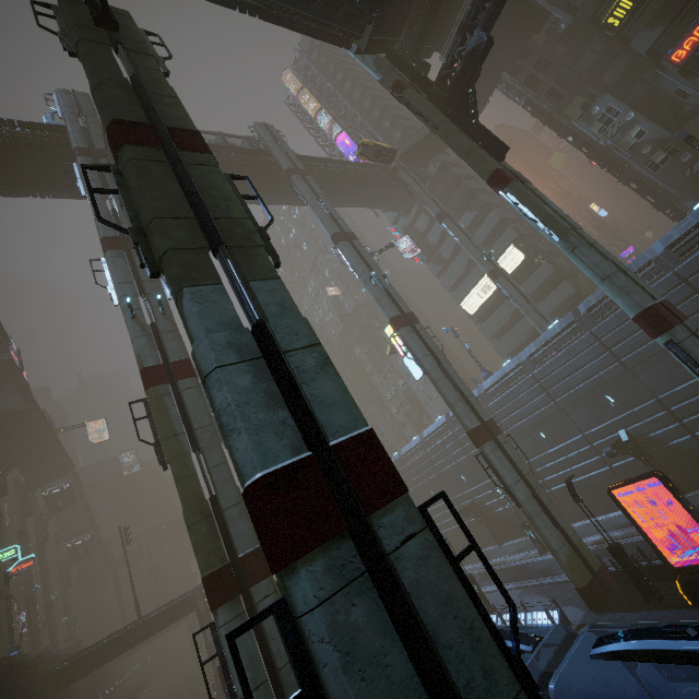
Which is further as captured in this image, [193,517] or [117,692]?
[117,692]

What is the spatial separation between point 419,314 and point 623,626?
58.5m

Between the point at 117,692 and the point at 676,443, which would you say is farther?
the point at 117,692

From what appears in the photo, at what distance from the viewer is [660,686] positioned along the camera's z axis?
6746 millimetres

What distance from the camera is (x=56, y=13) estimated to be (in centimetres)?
1093

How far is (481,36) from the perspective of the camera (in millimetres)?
16969

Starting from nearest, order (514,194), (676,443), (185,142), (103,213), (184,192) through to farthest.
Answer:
(184,192), (185,142), (514,194), (103,213), (676,443)

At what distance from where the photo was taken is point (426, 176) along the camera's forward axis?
4644 centimetres

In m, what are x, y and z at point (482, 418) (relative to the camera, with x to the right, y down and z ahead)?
(8.15, 4.26, 21.47)

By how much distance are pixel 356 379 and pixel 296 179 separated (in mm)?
50238

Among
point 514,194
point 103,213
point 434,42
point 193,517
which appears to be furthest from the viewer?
point 434,42

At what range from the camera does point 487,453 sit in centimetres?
2038

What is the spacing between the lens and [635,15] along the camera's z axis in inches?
1099

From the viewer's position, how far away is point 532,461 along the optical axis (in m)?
32.1

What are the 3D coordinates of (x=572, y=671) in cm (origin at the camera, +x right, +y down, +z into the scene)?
(467, 672, 730)

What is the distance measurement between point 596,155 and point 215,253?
1628 inches

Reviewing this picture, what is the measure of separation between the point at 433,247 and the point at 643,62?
86.1 ft

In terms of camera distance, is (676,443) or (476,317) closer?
(676,443)

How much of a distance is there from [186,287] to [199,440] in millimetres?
10591

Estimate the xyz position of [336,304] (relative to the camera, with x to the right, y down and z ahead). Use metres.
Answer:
(-2.68, -9.66, 74.50)

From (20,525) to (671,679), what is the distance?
70.5 m

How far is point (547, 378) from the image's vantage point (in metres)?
29.4

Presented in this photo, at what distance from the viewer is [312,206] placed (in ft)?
97.0
